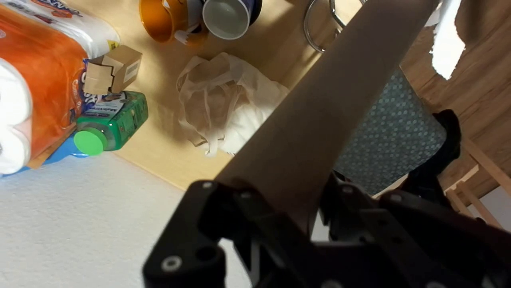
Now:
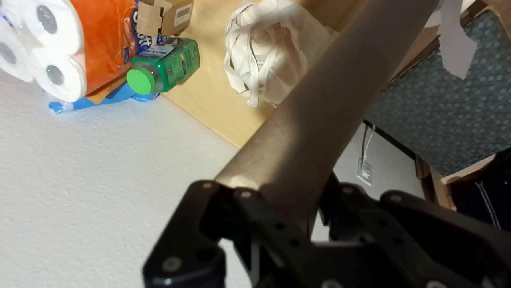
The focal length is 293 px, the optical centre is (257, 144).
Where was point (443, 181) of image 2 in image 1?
hidden
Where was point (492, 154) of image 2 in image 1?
[406, 173]
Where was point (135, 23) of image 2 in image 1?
[82, 83]
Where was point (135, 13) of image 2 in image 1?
[83, 74]
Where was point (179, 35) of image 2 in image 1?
[125, 88]
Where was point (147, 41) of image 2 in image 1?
[92, 98]
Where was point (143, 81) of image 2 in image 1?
[93, 141]
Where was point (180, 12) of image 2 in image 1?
[130, 69]
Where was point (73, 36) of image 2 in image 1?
[21, 106]
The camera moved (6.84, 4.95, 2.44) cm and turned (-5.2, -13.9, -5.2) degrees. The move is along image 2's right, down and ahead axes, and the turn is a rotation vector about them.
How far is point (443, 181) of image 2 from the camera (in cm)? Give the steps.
In image 1: hidden, so can't triangulate
Depth by eye ≈ 114.7 cm
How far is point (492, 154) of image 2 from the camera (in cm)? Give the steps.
In image 1: (406, 173)
Lens distortion: small
Without the rotation = (406, 173) rotated by (5.2, 13.9, 5.2) degrees = (506, 168)
Shift in x = 506 - 492 = 14 px
Pixels from centre = 506 - 257 = 249 px
Depth = (focal length * move right - pixels from centre * move ahead) / shift = (293 * 6.84 - 249 * 2.44) / 14 = (2004.12 - 607.56) / 14 = 1396.56 / 14 = 99.8 cm
